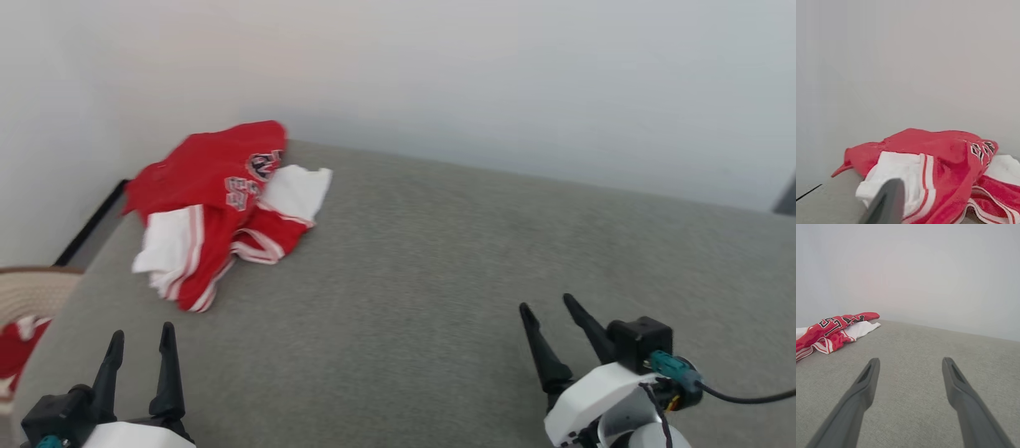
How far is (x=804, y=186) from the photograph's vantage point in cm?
96.6

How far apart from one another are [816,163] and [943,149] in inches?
26.66

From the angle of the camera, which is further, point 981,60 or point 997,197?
point 981,60

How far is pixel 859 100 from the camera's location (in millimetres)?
833

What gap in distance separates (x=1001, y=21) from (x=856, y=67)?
1.199ft

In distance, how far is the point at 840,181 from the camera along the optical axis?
17.24 inches

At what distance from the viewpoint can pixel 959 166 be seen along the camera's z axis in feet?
1.19

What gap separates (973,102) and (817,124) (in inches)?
18.78

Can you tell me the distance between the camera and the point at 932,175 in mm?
357

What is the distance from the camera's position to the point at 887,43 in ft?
2.46

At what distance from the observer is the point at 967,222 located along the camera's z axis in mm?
341

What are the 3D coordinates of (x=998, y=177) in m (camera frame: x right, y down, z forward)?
(0.128, 0.093, 0.429)

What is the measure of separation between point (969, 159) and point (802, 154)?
69.1 cm

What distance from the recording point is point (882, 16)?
0.73 m

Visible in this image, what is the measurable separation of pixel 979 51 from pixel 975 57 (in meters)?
0.01

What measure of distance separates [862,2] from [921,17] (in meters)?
0.14

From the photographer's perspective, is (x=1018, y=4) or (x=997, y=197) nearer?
(x=997, y=197)

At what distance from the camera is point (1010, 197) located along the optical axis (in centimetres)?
35.6

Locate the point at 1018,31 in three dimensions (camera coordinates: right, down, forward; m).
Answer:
(0.219, -0.160, 0.611)

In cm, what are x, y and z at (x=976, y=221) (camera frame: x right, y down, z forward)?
(7.7, 12.6, 34.2)
